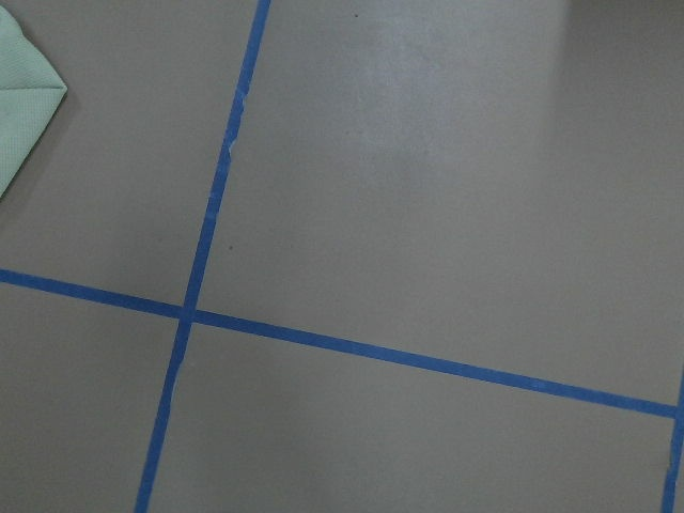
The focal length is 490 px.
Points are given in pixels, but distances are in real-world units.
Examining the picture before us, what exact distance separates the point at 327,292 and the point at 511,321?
0.486 ft

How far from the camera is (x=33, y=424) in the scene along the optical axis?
36.9cm

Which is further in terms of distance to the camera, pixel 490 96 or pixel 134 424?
pixel 490 96

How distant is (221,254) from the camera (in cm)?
38.6

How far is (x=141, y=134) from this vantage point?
0.389 metres

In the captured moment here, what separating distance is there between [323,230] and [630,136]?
0.266 m

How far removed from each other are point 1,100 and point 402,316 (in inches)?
13.95

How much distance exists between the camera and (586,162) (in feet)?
1.331

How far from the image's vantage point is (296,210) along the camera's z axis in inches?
15.40

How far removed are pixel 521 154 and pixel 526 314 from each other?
13.0 centimetres

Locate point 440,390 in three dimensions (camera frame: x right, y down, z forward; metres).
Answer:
(0.076, 0.106, 0.387)

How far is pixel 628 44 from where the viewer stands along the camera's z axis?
0.415 m

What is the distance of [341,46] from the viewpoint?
0.403 metres

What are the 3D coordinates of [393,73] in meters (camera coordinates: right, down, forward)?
(0.041, -0.148, 0.403)

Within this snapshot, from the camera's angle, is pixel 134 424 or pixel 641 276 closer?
pixel 134 424

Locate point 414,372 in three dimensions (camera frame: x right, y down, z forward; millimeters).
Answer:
(55, 92, 387)

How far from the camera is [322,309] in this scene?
0.386m

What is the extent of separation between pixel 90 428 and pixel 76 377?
1.54 inches

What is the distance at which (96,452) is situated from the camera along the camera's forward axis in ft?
1.214

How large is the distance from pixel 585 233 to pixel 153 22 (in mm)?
388
